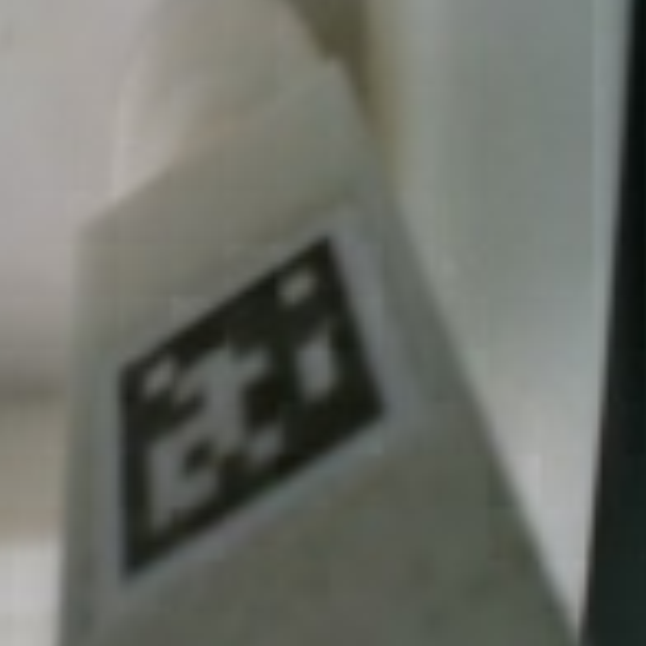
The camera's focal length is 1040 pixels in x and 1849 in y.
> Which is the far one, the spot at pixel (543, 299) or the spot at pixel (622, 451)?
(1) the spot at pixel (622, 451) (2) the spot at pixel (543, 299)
1
